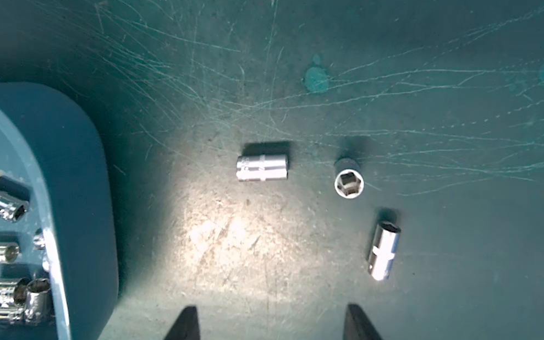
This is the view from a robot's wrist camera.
**Can you tell me whether the spot at pixel (75, 265) or the spot at pixel (414, 129) is closer to the camera? Return JSON.**
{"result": "spot at pixel (75, 265)"}

**Can you tell me whether the spot at pixel (490, 145) or the spot at pixel (33, 179) is closer to the camera? Return JSON.**
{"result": "spot at pixel (33, 179)"}

**Can you tell me whether the spot at pixel (301, 77) or the spot at pixel (120, 220) is closer to the camera? Return JSON.**
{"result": "spot at pixel (301, 77)"}

**How far from the storage box near (89, 213) is the spot at pixel (414, 129) (mm)? A rough figure will do. Return JSON.**
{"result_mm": 164}

**Estimate depth: the storage box near (89, 213). In mm, please. A rough figure will do. Return JSON.**
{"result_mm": 175}

**Now find how far the spot at pixel (33, 179) is from the spot at pixel (75, 265). In mm, please. A rough figure will do. Return JSON.**
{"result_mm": 42}

**Report the point-to-point distance between the spot at pixel (490, 145) and the spot at pixel (120, 220). In mm, please. A rough figure will do. Return JSON.**
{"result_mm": 202}

